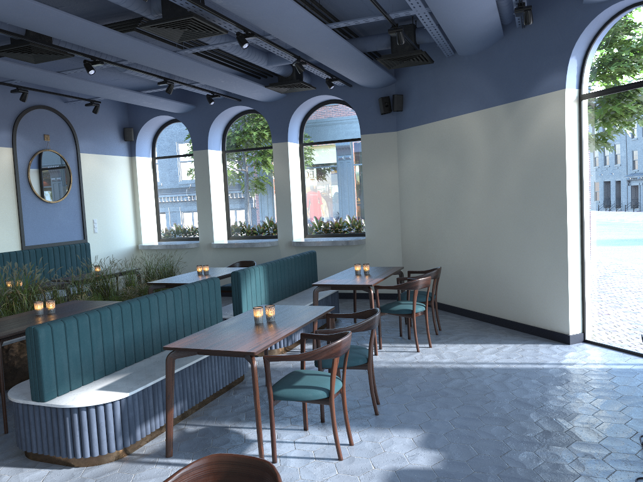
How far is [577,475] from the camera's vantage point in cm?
324

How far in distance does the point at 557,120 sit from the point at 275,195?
5.47 metres

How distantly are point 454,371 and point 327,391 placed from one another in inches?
82.1

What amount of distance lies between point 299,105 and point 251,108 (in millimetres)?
1192

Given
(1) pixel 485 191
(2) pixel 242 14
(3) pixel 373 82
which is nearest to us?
(2) pixel 242 14

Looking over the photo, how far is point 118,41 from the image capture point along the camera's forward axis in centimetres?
577

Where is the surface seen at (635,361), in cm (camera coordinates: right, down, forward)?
(296, 114, 524)

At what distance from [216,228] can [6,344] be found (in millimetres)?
5217

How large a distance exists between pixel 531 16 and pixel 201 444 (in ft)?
15.8

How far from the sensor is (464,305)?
7.52 metres

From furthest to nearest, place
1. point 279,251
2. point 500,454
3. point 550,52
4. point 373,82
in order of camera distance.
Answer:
point 279,251, point 373,82, point 550,52, point 500,454

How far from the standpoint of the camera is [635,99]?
17.2ft

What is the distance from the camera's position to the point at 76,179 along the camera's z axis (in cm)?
940

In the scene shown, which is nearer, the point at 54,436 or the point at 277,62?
the point at 54,436

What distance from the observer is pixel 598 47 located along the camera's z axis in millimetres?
5569

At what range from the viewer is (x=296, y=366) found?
5.66m

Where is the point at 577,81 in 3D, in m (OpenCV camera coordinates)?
(2.65, -1.66, 5.77)

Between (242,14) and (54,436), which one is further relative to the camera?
(242,14)

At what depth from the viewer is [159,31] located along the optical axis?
213 inches

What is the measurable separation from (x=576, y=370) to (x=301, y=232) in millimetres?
5676

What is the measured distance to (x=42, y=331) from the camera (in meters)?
3.62

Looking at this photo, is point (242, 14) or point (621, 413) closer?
point (621, 413)

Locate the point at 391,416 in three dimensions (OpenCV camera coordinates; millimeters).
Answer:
(534, 1338, 4246)
